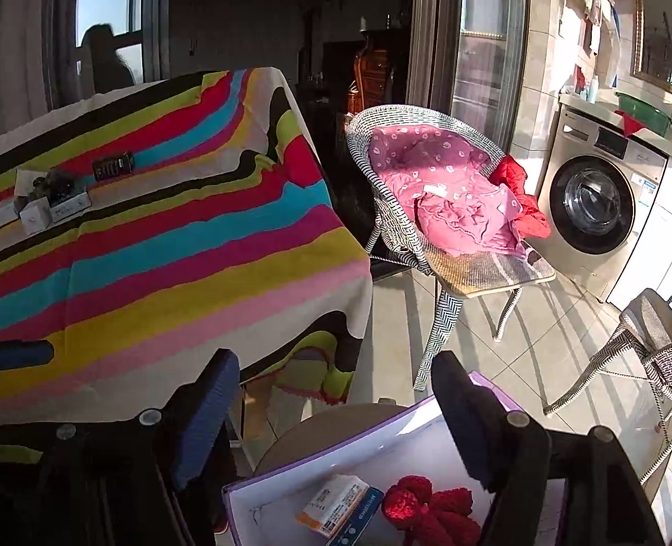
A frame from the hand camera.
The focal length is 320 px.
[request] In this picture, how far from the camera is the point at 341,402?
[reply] 38.1 cm.
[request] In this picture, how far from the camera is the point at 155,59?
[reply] 54.2 cm.
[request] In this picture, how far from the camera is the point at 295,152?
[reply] 39.4 cm.
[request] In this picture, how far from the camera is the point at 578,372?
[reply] 94.5 cm.
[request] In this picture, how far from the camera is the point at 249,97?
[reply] 49.0 cm.
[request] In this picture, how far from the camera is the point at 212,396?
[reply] 8.8 cm.
